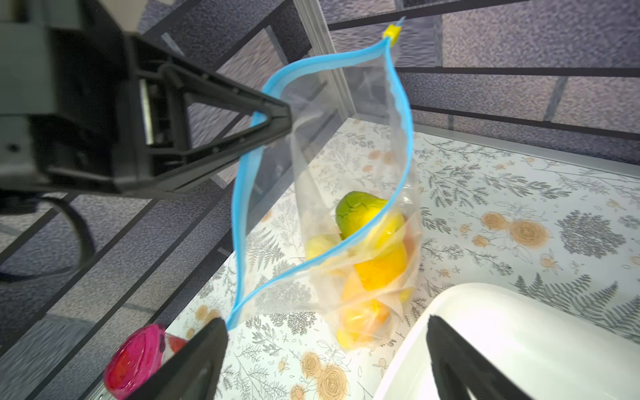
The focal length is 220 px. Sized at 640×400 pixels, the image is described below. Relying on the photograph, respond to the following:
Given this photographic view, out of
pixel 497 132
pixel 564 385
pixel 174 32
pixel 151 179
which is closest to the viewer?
pixel 151 179

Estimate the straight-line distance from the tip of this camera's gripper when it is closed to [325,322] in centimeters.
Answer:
29.6

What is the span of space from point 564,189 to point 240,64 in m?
0.59

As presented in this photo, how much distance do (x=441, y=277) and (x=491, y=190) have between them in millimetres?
165

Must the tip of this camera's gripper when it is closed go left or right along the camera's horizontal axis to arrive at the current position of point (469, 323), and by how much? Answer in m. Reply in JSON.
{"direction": "right", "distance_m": 0.180}

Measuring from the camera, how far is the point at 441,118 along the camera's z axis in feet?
1.62

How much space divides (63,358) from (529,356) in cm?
76.5

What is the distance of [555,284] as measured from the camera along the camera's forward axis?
0.906 feet

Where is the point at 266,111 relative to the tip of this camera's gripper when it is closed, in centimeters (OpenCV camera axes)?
(-3.4, -10.0, 3.6)

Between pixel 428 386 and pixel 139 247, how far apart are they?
1.771 feet

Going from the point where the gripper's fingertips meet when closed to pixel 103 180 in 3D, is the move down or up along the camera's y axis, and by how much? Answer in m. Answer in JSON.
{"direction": "up", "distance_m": 0.059}

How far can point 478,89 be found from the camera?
40.0cm

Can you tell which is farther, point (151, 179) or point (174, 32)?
point (174, 32)

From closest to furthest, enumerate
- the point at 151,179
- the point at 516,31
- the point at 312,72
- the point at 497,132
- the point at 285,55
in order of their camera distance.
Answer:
the point at 151,179 → the point at 312,72 → the point at 516,31 → the point at 497,132 → the point at 285,55

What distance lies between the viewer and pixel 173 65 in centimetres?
10.7

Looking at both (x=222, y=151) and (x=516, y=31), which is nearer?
(x=222, y=151)

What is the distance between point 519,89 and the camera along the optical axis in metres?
0.36

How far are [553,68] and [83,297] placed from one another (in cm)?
85.1

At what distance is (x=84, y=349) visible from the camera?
17.72 inches

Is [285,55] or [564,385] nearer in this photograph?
[564,385]

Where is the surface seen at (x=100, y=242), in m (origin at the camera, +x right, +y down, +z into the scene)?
(-0.403, 0.068, 0.405)

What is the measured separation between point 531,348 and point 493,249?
117 mm

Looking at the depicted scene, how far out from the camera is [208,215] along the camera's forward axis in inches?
20.50

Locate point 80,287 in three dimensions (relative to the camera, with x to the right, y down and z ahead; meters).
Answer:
(-0.444, 0.146, 0.409)

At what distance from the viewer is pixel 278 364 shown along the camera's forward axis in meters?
0.36

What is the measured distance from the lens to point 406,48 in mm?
433

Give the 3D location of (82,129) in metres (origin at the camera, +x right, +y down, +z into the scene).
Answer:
(-0.091, -0.025, 0.084)
